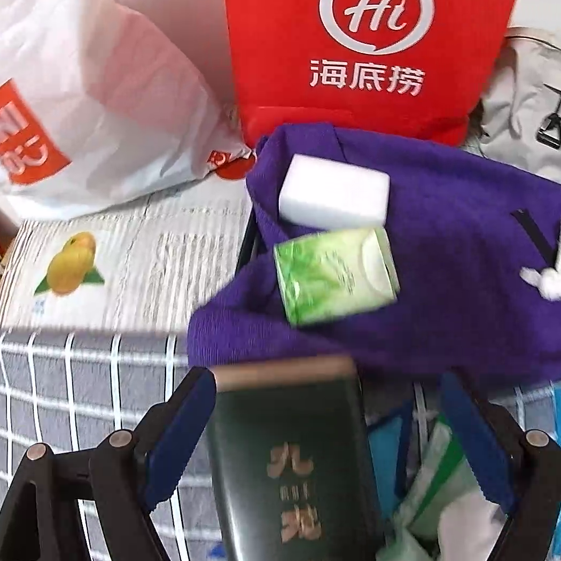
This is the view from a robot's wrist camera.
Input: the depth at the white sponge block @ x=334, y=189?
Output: 24.1 cm.
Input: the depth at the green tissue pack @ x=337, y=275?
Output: 20.7 cm.
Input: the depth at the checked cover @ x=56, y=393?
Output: 17.1 cm.
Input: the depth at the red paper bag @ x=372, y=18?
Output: 18.5 cm.
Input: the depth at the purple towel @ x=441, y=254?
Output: 26.1 cm.
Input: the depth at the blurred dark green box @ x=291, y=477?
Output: 13.1 cm.
